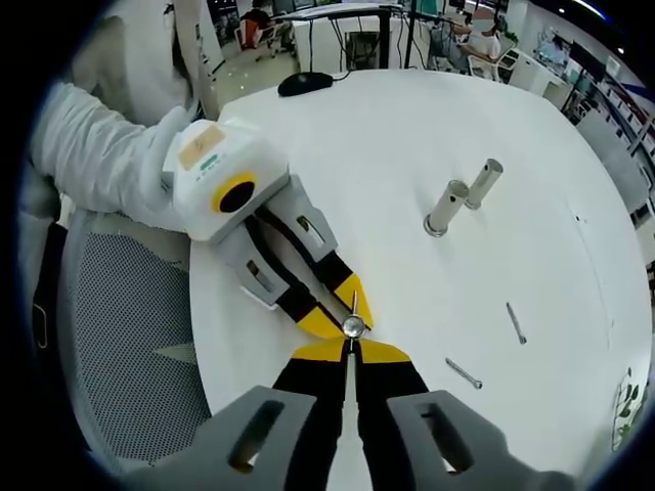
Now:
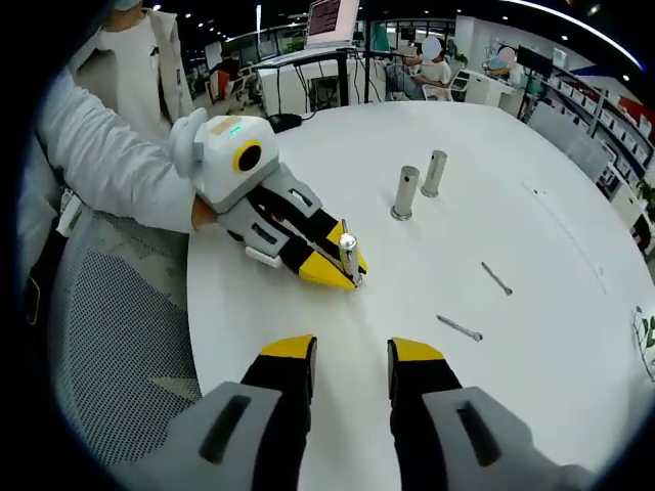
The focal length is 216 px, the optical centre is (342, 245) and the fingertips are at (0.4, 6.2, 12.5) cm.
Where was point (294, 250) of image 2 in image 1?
[294, 299]
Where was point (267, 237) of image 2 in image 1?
[264, 281]
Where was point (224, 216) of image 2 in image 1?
[215, 245]
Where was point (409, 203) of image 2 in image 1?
[448, 220]
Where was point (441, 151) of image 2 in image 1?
[496, 162]
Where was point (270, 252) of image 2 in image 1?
[267, 298]
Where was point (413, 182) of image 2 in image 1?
[460, 203]
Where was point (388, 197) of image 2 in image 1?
[425, 203]
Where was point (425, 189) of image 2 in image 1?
[468, 200]
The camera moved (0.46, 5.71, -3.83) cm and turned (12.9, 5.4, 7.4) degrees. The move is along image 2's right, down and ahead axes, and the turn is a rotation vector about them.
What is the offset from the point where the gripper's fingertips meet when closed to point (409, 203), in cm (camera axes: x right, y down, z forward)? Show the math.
Match in image 1: (448, 220)
Lens distortion: small
With the camera's turn undone = (448, 220) rotated by (-12.9, -5.4, -7.4) degrees = (422, 257)
Disparity in y = 257 - 203 = 54 px
Pixels from centre = 257 - 245 = 12 px
Depth = (focal length · move down - pixels from centre · move ahead) / disparity = (216 · 5.71 - 12 · (-3.83)) / 54 = (1233.36 - (-45.96)) / 54 = 1279.32 / 54 = 23.7 cm
Right of the camera ≈ 7.8 cm
Down from the camera ≈ -4.9 cm
From the fingertips = (right, down, depth) - fingertips = (7.8, -4.9, 23.7) - (0.4, 6.2, 12.5) = (7.4, -11.1, 11.2) cm
Would closing now pinch that exact spot? no
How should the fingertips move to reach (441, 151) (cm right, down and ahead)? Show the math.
Match in image 1: (496, 162)
Lens distortion: too large to triangulate
Estimated depth ≈ 23.1 cm
Right of the camera ≈ 12.4 cm
Down from the camera ≈ -11.7 cm
From the fingertips = (right, down, depth) - fingertips = (12.4, -11.7, 23.1) - (0.4, 6.2, 12.5) = (12.0, -17.9, 10.6) cm
Would closing now pinch that exact spot? no
